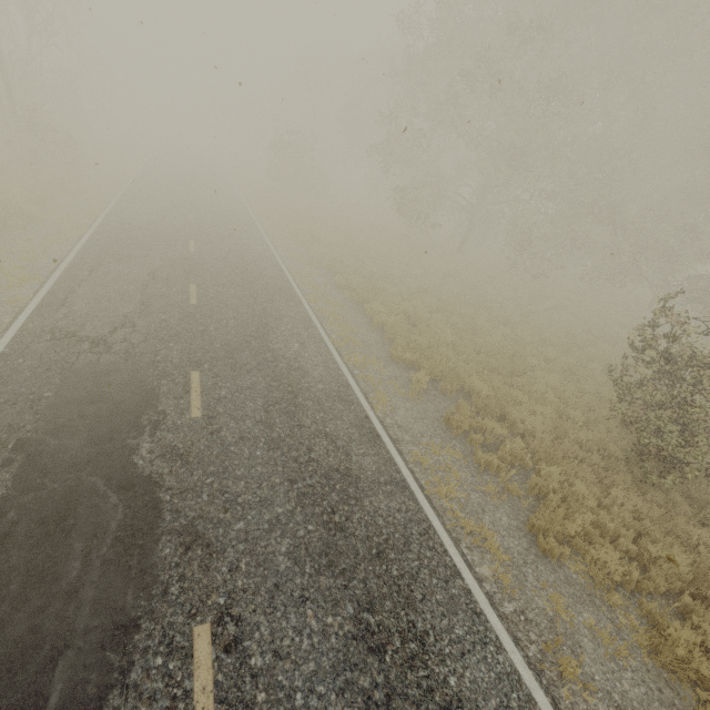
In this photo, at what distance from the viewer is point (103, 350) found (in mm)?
7777

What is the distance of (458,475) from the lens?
7113 millimetres

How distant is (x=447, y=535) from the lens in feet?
19.1

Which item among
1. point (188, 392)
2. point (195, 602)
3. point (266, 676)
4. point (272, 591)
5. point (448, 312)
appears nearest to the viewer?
point (266, 676)

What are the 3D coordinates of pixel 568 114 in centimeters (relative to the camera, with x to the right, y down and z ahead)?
(1150, -1293, 1911)

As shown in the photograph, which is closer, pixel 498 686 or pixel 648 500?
pixel 498 686

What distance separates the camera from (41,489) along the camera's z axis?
193 inches

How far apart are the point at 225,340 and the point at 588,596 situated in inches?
351

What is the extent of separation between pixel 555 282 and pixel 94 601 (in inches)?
1100

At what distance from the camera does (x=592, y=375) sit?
12.4 metres

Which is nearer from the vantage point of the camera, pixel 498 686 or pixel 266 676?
pixel 266 676

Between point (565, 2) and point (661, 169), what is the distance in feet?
40.8

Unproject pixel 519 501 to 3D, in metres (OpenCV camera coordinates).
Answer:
(3.25, 2.90, 7.00)

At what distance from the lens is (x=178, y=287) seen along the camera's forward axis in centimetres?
1114

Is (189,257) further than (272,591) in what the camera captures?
Yes

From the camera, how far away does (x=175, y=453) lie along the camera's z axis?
19.2 feet

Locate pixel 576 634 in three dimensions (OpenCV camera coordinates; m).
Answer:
(3.17, 3.99, 5.08)

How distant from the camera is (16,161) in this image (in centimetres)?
2116

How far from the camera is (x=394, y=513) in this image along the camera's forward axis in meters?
5.90

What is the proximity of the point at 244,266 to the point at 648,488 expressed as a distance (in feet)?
46.6

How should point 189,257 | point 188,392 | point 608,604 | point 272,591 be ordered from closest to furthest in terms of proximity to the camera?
point 272,591, point 608,604, point 188,392, point 189,257
